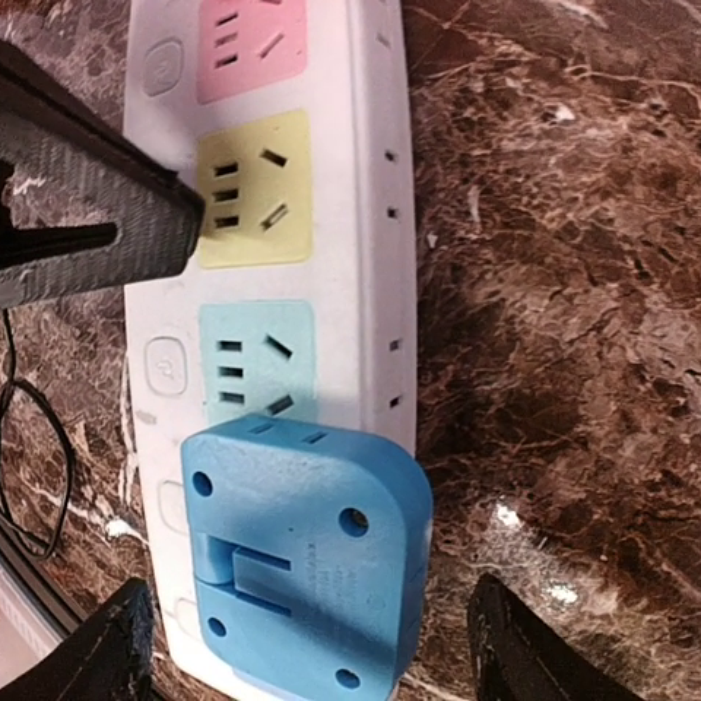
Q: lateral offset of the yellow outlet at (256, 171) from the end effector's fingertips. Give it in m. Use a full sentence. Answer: The sideways correction needed to align the end effector with the yellow outlet at (256, 171) is 0.012m left.
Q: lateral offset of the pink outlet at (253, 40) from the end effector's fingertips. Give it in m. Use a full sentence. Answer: The sideways correction needed to align the end effector with the pink outlet at (253, 40) is 0.014m left.
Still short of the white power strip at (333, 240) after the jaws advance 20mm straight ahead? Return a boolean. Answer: true
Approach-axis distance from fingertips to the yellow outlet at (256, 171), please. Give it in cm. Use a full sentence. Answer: Only counting the approach direction, the yellow outlet at (256, 171) is forward of the fingertip plane by 5.2cm.
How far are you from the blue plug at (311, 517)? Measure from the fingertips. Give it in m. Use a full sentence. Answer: The straight-line distance between the gripper tips and the blue plug at (311, 517) is 0.021m.
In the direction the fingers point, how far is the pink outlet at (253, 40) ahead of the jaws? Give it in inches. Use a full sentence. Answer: Counting only the direction the gripper points, the pink outlet at (253, 40) is ahead of the jaw tips by 2.4in.
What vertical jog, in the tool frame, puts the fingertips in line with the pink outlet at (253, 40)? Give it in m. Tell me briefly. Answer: It's 0.110m up.
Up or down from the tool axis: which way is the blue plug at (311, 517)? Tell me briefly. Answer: Shift up.
